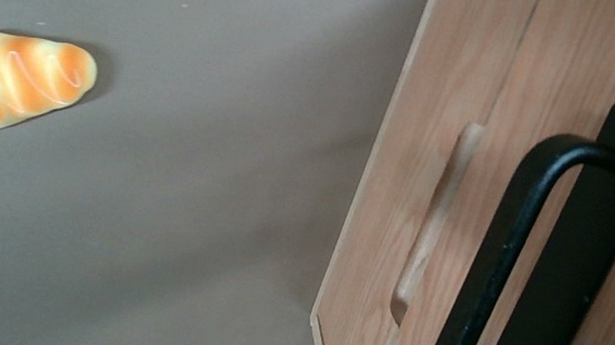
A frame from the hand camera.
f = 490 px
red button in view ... NO
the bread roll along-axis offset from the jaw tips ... 166 mm
